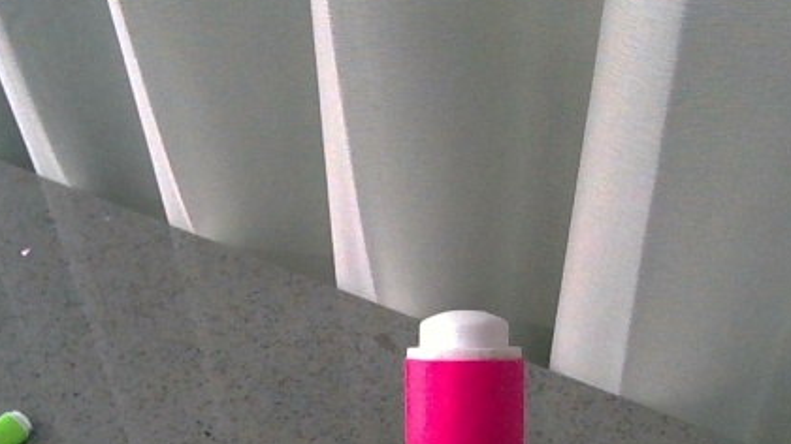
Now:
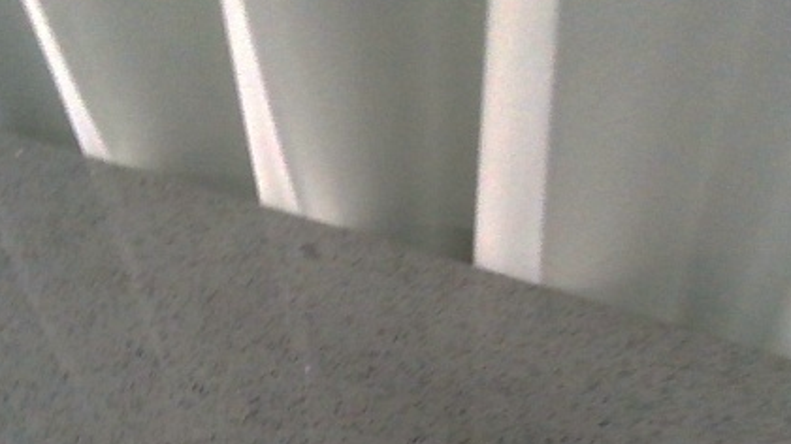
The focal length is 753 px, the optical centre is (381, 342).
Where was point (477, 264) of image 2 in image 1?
[554, 368]
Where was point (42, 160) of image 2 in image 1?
[129, 228]
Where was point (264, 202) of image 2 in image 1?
[341, 287]
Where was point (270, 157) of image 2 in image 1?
[352, 244]
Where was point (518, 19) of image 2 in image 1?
[620, 137]
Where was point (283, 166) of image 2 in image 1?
[363, 252]
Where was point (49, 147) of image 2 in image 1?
[137, 215]
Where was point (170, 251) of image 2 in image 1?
[245, 329]
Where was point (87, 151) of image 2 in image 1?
[173, 221]
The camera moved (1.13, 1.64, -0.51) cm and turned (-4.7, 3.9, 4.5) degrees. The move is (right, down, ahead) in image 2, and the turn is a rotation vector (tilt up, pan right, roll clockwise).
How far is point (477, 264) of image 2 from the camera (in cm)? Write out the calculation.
Match in image 1: (554, 368)
Lens distortion: small
With the camera's turn undone = (554, 368) rotated by (4.7, -3.9, -4.5) degrees = (500, 295)
Shift in y = 295 - 264 = 31 px
Pixels from centre = 295 - 342 = -47 px
Depth = (focal length · move down - pixels from centre · move ahead) / shift = (753 · 1.64 - (-47) · (-0.51)) / 31 = (1234.92 - 23.97) / 31 = 1210.95 / 31 = 39.1 cm
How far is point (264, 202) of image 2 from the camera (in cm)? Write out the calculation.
Match in image 1: (341, 287)
Lens distortion: small
With the camera's turn undone = (341, 287) rotated by (4.7, -3.9, -4.5) degrees = (282, 229)
Shift in y = 229 - 202 = 27 px
Pixels from centre = 229 - 342 = -113 px
Depth = (focal length · move down - pixels from centre · move ahead) / shift = (753 · 1.64 - (-113) · (-0.51)) / 27 = (1234.92 - 57.63) / 27 = 1177.29 / 27 = 43.6 cm
